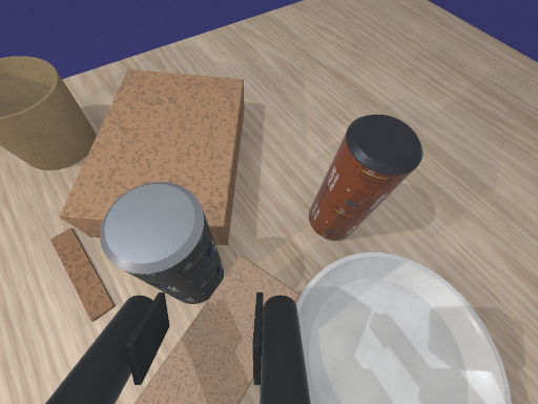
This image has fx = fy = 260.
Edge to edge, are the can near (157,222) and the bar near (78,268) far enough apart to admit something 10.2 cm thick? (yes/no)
no
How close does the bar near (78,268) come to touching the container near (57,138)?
roughly 8.2 cm
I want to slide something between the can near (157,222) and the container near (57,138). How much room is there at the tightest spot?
roughly 17.1 cm
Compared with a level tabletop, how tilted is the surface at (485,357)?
roughly 45°
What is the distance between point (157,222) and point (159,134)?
roughly 16.5 cm
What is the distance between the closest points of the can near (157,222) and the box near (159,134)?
roughly 0.6 cm
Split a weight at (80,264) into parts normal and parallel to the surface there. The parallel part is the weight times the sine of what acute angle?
roughly 0°
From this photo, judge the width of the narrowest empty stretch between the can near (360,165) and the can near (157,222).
roughly 10.2 cm
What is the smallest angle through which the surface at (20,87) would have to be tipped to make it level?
roughly 87°
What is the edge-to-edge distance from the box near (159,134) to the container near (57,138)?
roughly 3.4 cm
